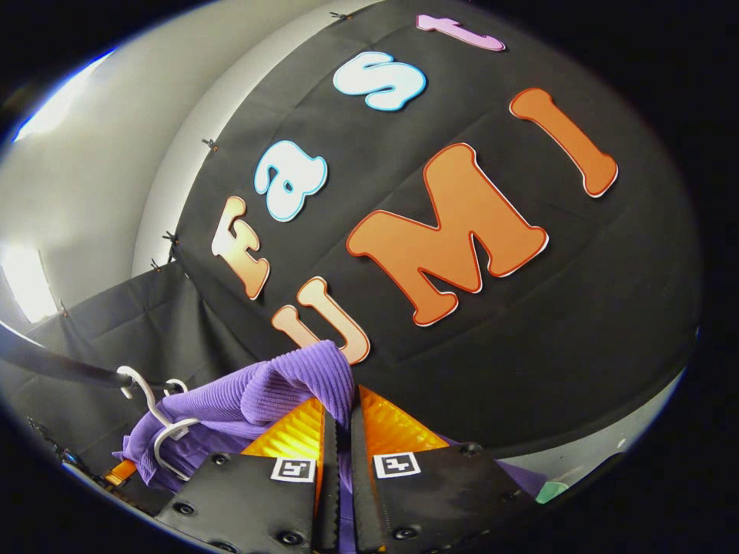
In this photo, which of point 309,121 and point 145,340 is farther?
point 145,340

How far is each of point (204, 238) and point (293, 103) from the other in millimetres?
708

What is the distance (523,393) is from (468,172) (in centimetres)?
68.0

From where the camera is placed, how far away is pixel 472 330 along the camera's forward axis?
551mm

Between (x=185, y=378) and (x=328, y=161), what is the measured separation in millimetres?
1096

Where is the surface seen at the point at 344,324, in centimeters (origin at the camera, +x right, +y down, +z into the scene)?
(-6.9, 15.2, 68.2)

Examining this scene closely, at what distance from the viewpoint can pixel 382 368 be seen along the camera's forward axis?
0.690m

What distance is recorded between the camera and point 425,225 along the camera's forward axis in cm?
51.6

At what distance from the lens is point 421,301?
57.0 cm

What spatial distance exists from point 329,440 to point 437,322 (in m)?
0.533

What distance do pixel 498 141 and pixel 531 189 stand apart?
0.131 m

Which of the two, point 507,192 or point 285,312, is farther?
point 285,312

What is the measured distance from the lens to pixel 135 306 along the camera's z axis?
31.28 inches

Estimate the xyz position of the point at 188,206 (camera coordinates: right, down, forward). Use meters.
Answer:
(-0.805, -0.379, 0.854)

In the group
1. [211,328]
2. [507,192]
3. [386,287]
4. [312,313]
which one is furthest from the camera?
[211,328]

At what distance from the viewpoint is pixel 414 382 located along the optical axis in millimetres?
668

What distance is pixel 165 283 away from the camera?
978mm

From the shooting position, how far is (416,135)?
45.8 cm

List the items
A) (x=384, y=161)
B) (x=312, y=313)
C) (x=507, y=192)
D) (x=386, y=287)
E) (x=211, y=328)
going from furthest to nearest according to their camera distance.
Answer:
(x=211, y=328)
(x=312, y=313)
(x=386, y=287)
(x=384, y=161)
(x=507, y=192)

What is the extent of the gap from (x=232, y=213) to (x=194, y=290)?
0.640m

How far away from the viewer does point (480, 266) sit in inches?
19.63

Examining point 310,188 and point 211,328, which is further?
point 211,328

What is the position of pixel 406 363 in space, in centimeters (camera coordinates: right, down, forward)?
(11.2, 27.5, 65.3)
